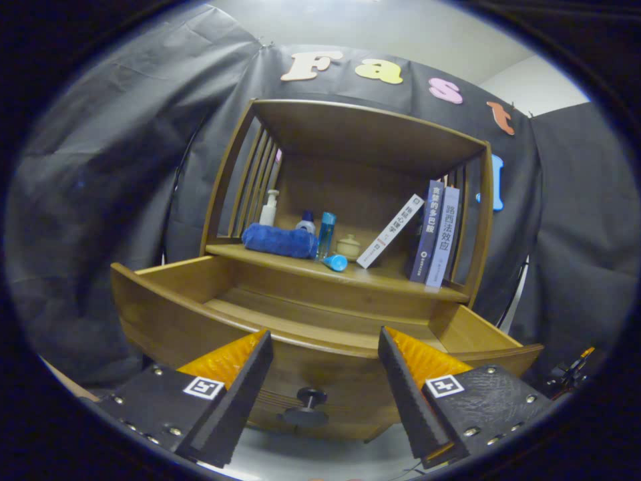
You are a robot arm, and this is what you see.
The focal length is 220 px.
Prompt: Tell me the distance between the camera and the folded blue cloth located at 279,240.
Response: Approx. 18.3 in

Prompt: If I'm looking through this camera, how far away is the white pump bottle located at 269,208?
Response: Approx. 24.9 in

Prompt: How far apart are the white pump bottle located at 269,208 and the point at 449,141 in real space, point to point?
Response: Approx. 20.9 in

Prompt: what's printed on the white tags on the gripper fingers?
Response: They have black-and-white square fiducial-style marker patterns.

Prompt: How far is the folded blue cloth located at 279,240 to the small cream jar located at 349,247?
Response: Approx. 8.5 in

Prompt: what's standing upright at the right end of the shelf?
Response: Those are books standing with their spines facing out.

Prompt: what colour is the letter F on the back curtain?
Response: The letter F is a pale pinkish-peach colour.

